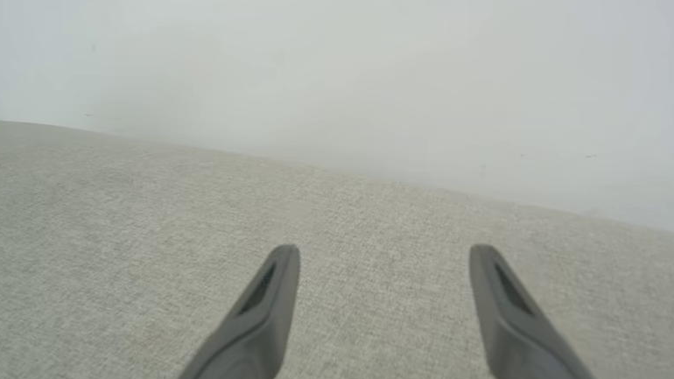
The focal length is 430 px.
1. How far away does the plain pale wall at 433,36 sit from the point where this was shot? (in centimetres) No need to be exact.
From the lens, the plain pale wall at 433,36 is about 46 centimetres away.
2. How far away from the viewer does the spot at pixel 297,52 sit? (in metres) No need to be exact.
The depth of the spot at pixel 297,52 is 0.54 metres.
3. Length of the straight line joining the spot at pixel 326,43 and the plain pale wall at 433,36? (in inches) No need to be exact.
The estimated distance from the plain pale wall at 433,36 to the spot at pixel 326,43 is 5 inches.
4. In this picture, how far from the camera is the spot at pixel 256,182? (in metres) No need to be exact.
The depth of the spot at pixel 256,182 is 0.33 metres.
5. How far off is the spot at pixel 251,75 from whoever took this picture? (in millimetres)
The camera is separated from the spot at pixel 251,75 by 580 millimetres.
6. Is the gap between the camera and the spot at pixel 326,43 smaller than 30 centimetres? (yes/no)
No
